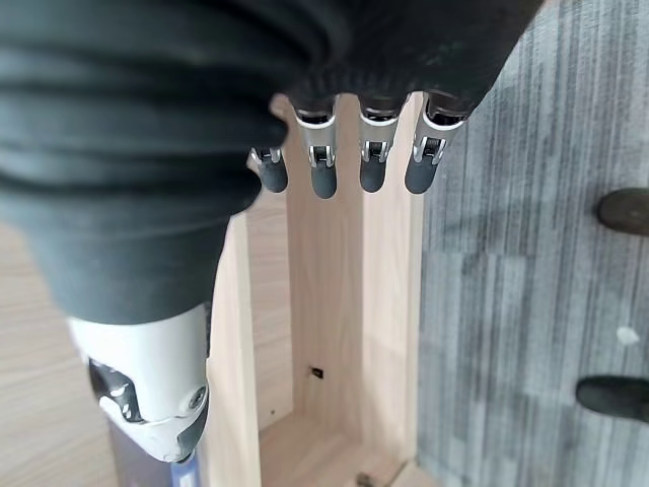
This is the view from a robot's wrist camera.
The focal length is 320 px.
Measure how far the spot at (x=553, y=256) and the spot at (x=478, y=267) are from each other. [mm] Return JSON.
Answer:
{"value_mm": 118}
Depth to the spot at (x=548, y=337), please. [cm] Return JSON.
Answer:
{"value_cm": 55}
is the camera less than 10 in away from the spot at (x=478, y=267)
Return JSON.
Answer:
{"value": false}
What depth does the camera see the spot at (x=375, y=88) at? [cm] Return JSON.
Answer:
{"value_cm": 7}
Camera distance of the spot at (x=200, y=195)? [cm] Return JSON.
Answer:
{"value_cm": 5}
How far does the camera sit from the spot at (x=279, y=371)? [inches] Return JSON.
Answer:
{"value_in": 33}
